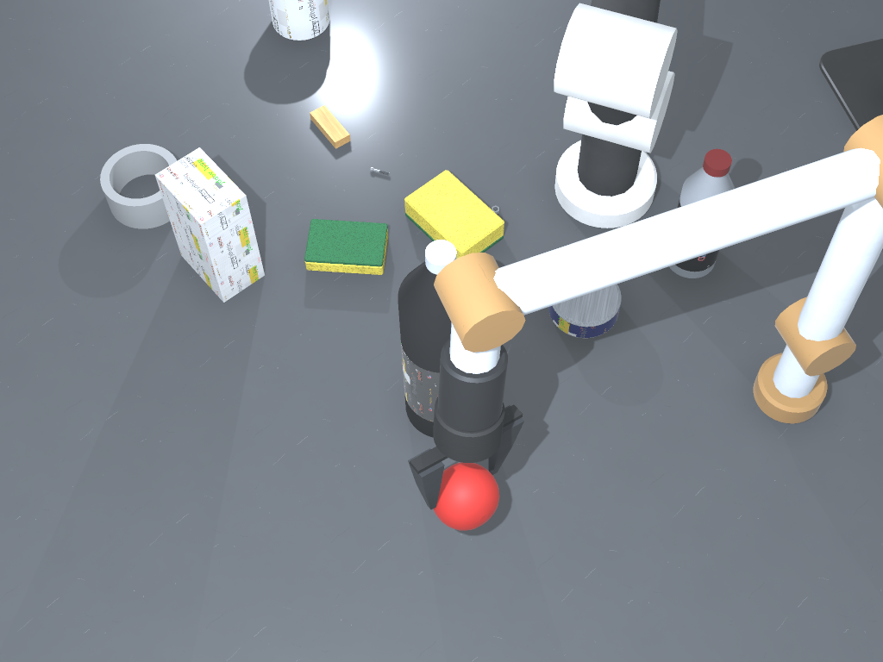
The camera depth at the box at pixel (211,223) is 1.41m.
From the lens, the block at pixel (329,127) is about 1.66m away.
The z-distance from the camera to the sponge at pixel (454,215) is 1.56m.
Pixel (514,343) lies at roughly 1.50m from the camera.
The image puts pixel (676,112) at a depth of 1.68m.
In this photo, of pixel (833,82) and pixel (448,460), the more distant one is pixel (833,82).
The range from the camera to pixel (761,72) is 1.72m.
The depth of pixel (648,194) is 1.57m.
